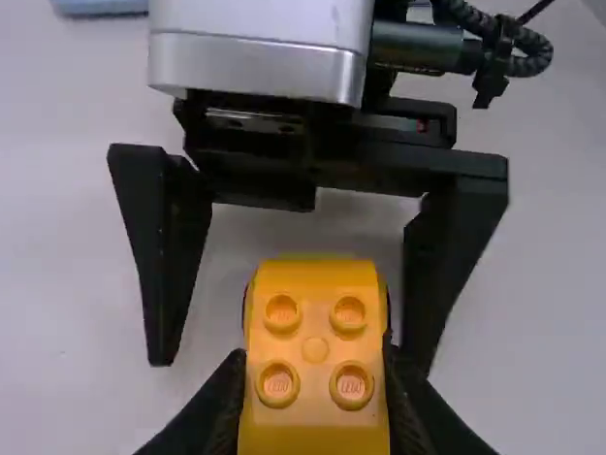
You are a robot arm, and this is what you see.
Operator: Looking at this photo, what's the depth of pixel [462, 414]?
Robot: 14.9 cm.
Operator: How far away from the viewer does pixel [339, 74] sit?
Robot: Maybe 7.8 cm.
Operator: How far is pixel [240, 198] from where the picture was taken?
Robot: 17.0 cm, roughly.
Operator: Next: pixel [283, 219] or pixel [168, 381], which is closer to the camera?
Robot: Pixel [168, 381], it seems.
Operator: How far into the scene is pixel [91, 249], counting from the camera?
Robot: Around 20.7 cm.
